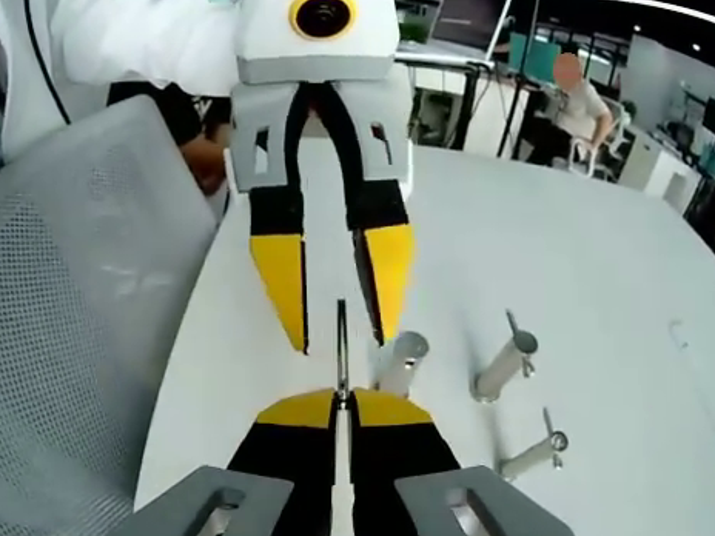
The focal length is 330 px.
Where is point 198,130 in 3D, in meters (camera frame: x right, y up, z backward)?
(-0.350, 0.305, -0.619)

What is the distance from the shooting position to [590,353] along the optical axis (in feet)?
0.840

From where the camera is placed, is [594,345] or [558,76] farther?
[558,76]

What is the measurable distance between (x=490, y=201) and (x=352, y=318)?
30.5cm

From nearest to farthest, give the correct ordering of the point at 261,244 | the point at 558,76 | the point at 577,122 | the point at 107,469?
1. the point at 261,244
2. the point at 107,469
3. the point at 558,76
4. the point at 577,122

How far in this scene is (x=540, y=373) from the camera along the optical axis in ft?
0.783

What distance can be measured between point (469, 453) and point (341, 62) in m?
0.242

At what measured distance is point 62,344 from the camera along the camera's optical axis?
0.505ft

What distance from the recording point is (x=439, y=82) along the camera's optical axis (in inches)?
65.09

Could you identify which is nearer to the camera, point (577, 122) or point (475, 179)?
point (475, 179)

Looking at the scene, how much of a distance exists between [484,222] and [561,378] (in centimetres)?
22.6

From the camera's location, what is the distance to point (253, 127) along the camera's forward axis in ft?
0.438

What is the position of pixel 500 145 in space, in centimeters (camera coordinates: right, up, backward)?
(89.8, 73.6, -179.7)

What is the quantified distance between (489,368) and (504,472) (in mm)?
75

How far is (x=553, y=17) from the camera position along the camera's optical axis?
3.887ft

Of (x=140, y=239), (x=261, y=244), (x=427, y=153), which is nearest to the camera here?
(x=261, y=244)

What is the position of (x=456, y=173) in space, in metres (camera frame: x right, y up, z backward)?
(0.164, 0.151, -0.501)

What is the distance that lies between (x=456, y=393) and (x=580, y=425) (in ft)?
0.392

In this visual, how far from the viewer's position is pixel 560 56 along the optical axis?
127.1cm

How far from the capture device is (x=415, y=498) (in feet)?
0.181

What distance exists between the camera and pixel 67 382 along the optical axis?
14.9 centimetres

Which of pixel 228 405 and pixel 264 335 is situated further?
pixel 264 335

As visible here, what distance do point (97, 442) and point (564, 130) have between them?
2.551 metres
